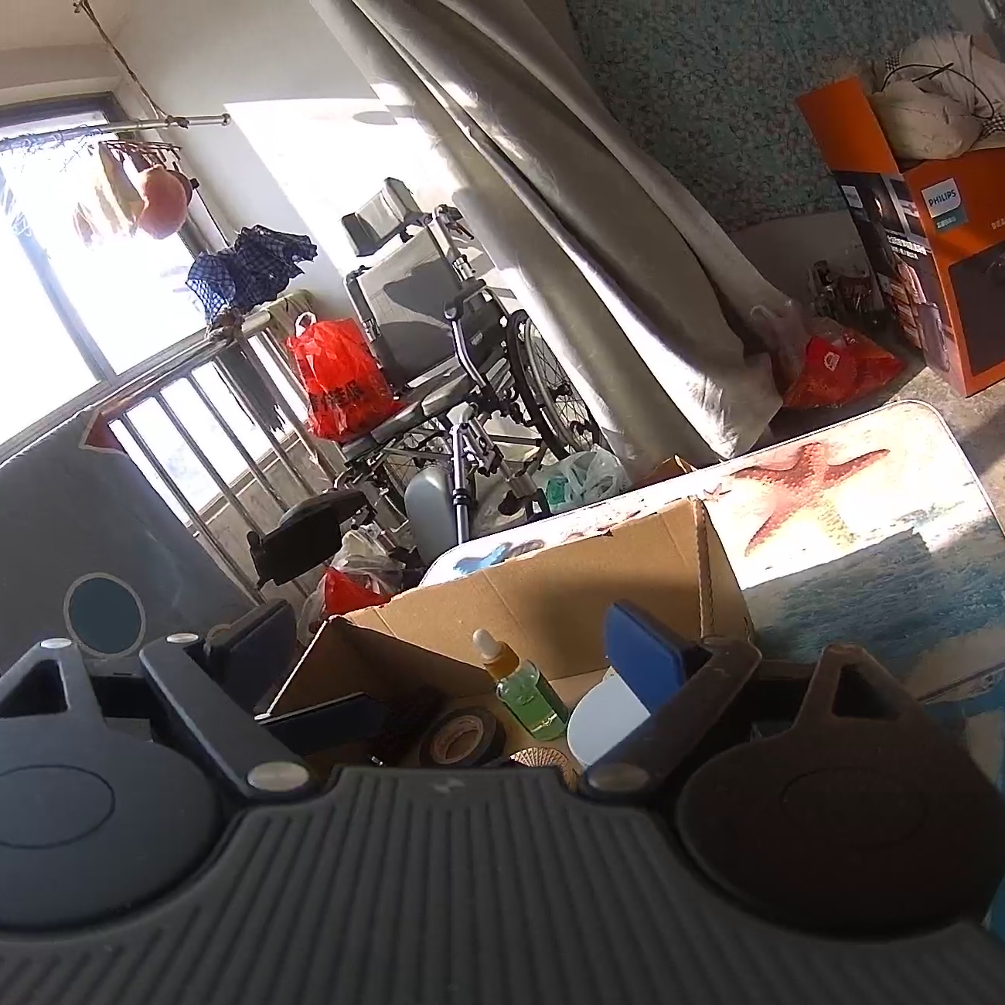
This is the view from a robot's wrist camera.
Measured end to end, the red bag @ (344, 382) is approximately 37.3 centimetres.
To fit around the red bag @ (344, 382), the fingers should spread 21.2 centimetres.
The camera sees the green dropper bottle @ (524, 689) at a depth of 36.4 centimetres.
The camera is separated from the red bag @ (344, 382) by 156.3 centimetres.
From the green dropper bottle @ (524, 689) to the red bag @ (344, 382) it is 130.7 centimetres.
